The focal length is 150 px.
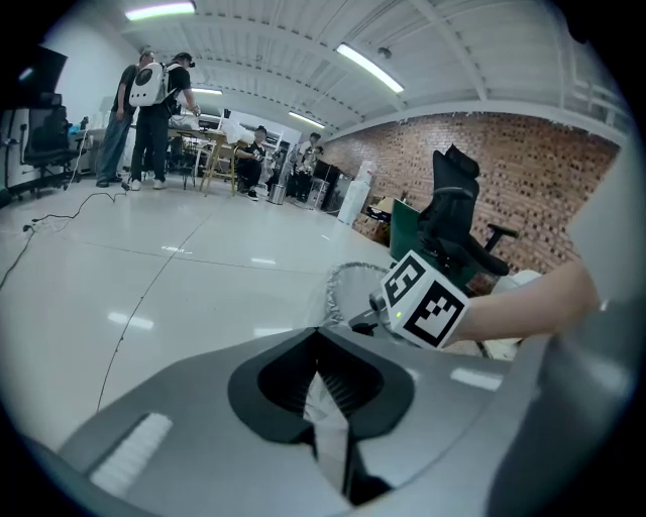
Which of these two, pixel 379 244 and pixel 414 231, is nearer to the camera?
pixel 414 231

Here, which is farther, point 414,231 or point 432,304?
point 414,231

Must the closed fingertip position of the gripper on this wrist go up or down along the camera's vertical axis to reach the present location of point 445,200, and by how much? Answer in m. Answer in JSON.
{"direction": "up", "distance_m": 0.334}

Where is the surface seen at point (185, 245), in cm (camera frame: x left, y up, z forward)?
(58.5, 4.4, 54.3)

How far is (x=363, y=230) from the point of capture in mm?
2399

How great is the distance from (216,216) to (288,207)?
153.0 cm

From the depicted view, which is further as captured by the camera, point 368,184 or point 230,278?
point 368,184

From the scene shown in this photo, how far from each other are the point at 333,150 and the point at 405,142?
10.184 ft

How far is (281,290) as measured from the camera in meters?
0.54

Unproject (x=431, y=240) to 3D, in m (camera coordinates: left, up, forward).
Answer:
(-0.639, 0.086, 0.751)

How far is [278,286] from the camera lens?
550 millimetres

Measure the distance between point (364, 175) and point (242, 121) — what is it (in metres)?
4.98

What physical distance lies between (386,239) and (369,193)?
4.104ft

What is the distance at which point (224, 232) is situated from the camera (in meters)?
0.80

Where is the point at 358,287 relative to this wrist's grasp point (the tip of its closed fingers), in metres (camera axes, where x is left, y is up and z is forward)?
(-0.060, 0.000, 0.144)

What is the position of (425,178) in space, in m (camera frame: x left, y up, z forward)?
(-1.641, 1.201, 1.925)

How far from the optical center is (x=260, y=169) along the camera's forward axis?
2068 mm

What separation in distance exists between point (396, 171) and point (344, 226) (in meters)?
1.44

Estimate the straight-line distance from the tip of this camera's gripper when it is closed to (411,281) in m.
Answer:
0.09

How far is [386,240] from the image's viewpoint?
2273 millimetres

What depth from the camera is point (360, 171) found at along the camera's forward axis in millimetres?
2732

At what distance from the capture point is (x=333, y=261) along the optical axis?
968 mm

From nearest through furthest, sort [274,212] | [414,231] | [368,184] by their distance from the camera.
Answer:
[414,231] → [274,212] → [368,184]

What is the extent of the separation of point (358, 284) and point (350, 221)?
2.85 meters

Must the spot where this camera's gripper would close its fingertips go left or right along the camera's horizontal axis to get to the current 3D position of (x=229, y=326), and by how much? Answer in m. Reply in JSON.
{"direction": "left", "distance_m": 0.232}

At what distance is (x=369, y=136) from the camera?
313.4 centimetres

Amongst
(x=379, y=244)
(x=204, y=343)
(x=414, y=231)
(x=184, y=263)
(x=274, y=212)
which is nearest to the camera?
(x=204, y=343)
